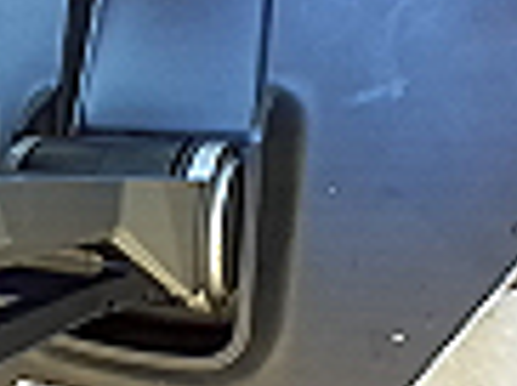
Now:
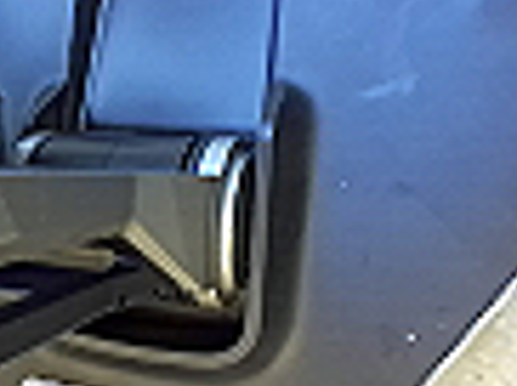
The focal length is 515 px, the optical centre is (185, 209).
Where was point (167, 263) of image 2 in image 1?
[156, 269]
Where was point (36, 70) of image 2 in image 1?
[28, 74]
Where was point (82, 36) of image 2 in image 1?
[76, 32]
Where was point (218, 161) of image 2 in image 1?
[207, 167]
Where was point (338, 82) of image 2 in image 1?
[328, 84]
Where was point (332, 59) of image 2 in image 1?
[323, 62]
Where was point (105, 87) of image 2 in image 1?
[98, 90]
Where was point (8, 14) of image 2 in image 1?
[2, 16]
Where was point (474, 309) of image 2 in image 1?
[462, 310]
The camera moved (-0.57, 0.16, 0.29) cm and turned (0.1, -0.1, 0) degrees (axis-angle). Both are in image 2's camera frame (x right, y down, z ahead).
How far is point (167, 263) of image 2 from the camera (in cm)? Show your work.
Match in image 1: (156, 269)
Lens distortion: small
Without the rotation = (156, 269) rotated by (-0.1, 0.1, 0) degrees = (157, 270)
Parallax in x = 157 - 167 = -10 px
Pixels from centre = 157 - 185 = -28 px
Depth = (focal length · move right - pixels from centre · move ahead) / parallax = (515 · (-0.57) - (-28) · 0.29) / (-10) = (-293.55 - (-8.12)) / (-10) = -285.43 / (-10) = 28.5 cm
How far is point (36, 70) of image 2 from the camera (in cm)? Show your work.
Match in image 1: (28, 74)
Lens distortion: small
Without the rotation = (28, 74) rotated by (-0.1, 0.1, 0) degrees = (29, 75)
Parallax in x = 29 - 36 = -7 px, too small to triangulate
Depth ≈ 48.5 cm
